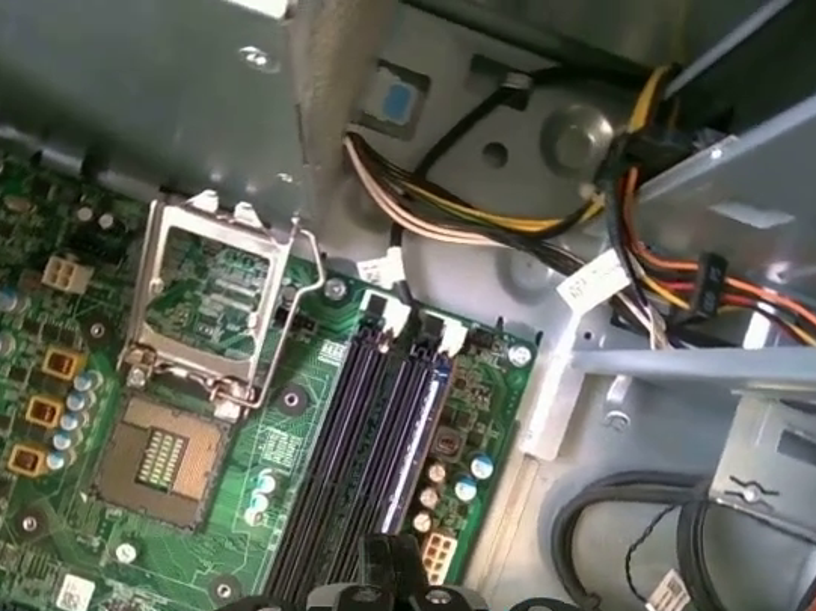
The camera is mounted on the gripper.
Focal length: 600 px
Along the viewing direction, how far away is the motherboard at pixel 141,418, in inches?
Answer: About 8 inches
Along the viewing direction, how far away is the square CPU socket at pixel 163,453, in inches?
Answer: About 9 inches
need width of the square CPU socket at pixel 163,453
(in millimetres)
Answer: About 40 millimetres
